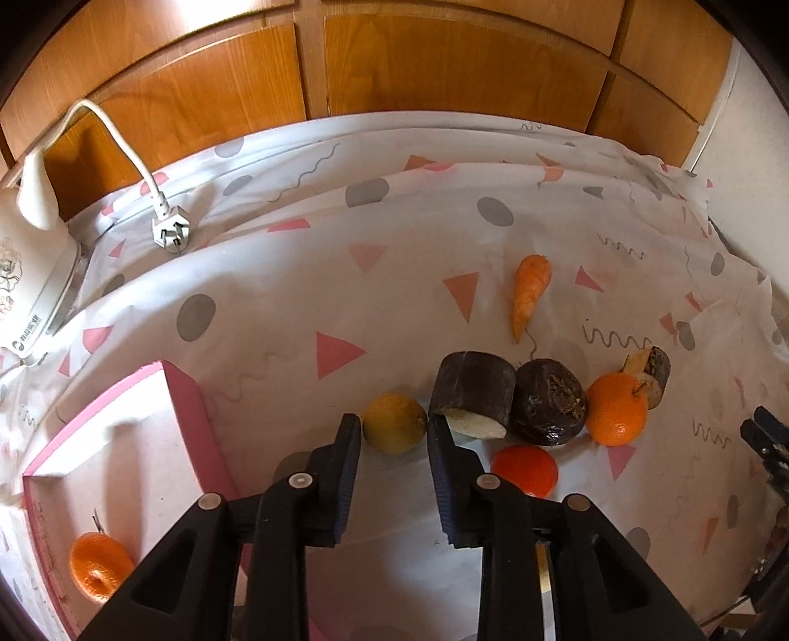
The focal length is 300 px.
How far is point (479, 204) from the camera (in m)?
0.204
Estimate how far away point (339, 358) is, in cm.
14.7
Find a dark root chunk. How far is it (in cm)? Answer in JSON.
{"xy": [474, 395], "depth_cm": 11.1}
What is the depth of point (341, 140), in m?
0.231
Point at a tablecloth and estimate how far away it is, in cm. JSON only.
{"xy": [296, 305], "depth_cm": 16.0}
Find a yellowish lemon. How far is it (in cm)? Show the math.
Pixel: (394, 421)
Edge pixels: (393, 391), (393, 455)
Apparent size = 455 − 391 = 64 px
Physical size ≈ 2.8 cm
Distance = focal length × physical size ÷ apparent size = 300 × 2.8 ÷ 64 = 13.1 cm
